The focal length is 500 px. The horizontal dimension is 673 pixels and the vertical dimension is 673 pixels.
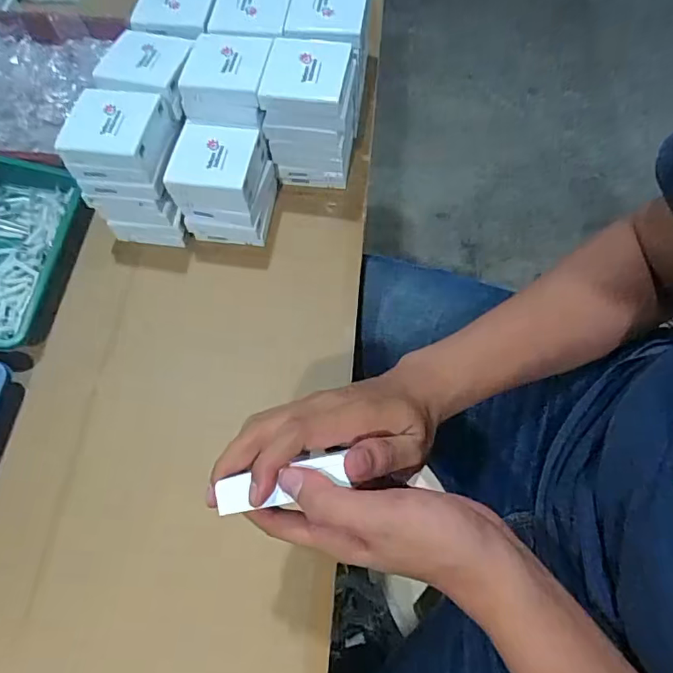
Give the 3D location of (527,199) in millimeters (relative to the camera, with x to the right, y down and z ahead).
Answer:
(609, -439, 1616)

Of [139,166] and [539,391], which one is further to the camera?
[139,166]

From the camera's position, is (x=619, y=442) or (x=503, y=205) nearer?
(x=619, y=442)

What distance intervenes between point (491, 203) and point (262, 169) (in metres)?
1.218

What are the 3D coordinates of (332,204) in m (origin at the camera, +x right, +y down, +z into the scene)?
(-0.006, -0.166, 0.632)

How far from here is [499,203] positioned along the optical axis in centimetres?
161.6

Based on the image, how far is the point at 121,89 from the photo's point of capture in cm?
51.0

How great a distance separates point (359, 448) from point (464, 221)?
140.7cm

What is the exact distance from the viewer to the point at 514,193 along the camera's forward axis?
5.376ft

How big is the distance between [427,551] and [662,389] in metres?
0.212

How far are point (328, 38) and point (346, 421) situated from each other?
1.441 ft

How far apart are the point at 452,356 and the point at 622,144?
169.5cm

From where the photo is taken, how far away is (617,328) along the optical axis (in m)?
0.412

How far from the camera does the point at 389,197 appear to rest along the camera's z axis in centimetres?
159.5

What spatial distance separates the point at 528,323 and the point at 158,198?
384 millimetres

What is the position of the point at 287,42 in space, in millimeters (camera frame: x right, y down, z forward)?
(-53, -314, 535)

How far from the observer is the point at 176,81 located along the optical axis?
0.519m

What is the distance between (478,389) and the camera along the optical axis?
0.388 metres

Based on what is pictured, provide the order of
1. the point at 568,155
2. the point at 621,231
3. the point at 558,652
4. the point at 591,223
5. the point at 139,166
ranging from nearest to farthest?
the point at 558,652, the point at 621,231, the point at 139,166, the point at 591,223, the point at 568,155

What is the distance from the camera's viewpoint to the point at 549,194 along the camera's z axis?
5.302 ft

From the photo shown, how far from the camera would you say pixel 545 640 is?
259mm

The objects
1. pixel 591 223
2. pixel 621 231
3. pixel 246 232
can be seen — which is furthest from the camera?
pixel 591 223
